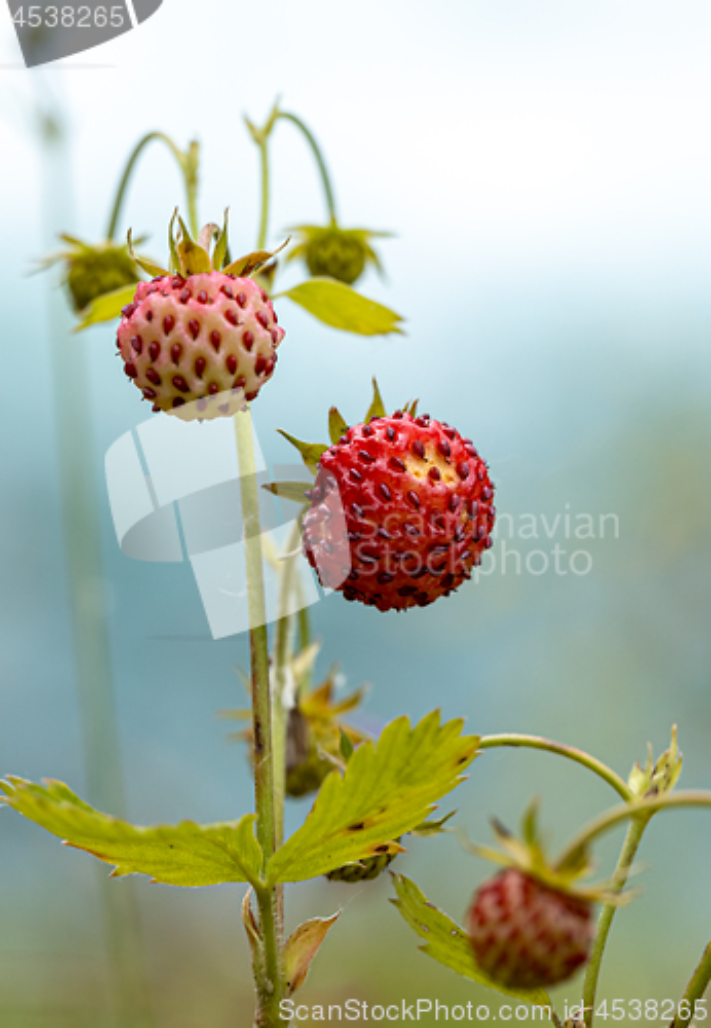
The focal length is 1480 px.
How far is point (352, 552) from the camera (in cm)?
11.4
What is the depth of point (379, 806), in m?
0.106
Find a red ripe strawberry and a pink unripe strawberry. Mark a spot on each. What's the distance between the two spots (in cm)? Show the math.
Red ripe strawberry: at (399, 512), depth ~ 11.4 cm
Pink unripe strawberry: at (200, 327), depth ~ 10.7 cm
Gap in the image plane ~ 2.0 cm
Depth gap = 11.4 - 10.7 = 0.7 cm
Straight-line distance = sqrt(gap in the image plane**2 + depth gap**2) = sqrt(2.0**2 + 0.7**2) = 2.1 cm
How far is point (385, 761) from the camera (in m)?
0.104
